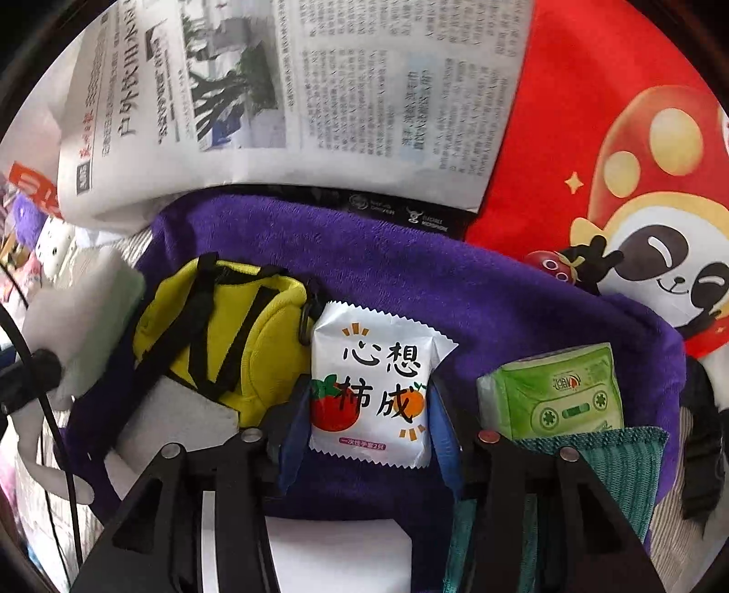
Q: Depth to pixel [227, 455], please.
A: 6 cm
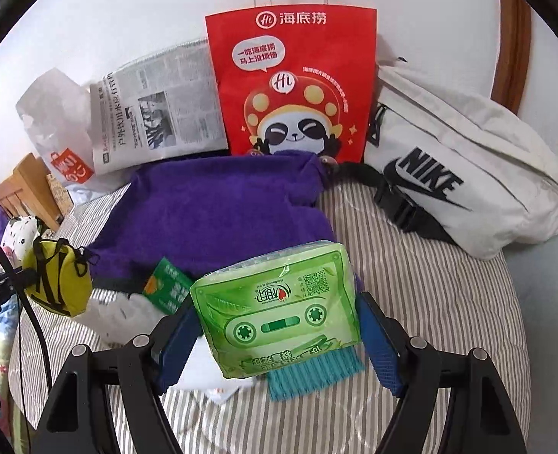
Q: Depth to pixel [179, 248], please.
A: 30 cm
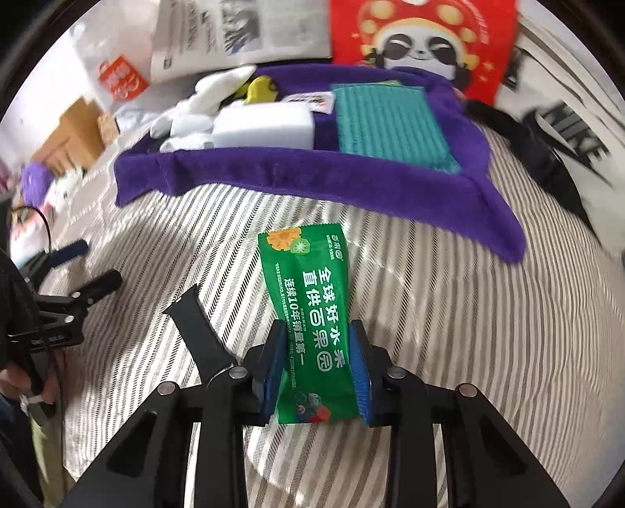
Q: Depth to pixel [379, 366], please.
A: 8 cm
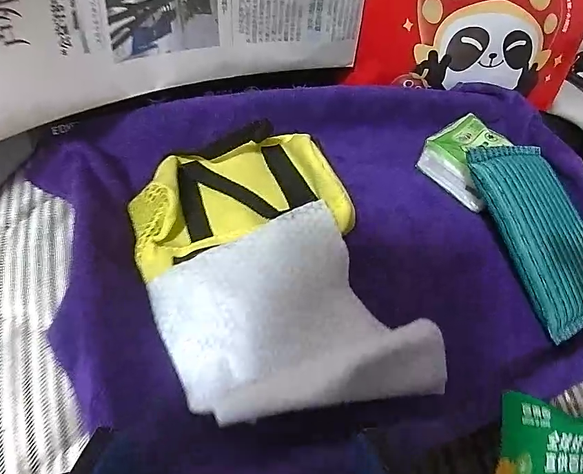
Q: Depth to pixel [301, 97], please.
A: 25 cm
